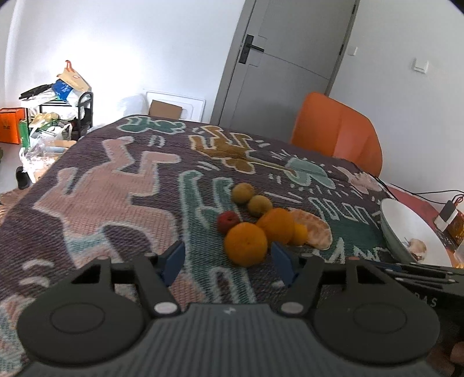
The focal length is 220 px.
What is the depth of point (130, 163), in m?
0.27
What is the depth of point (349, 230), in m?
0.28
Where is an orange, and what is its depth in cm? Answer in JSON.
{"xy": [245, 242], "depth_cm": 17.9}
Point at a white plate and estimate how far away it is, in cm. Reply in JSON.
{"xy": [405, 223], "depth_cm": 32.9}
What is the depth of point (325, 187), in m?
0.38
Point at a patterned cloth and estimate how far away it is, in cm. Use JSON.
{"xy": [142, 184], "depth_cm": 24.4}
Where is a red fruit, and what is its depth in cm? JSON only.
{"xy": [228, 219], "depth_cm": 20.9}
